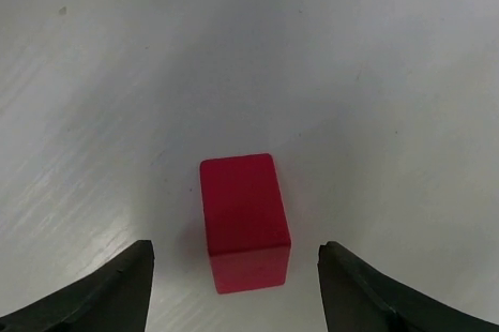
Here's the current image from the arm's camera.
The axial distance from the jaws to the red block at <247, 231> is 0.7 cm.
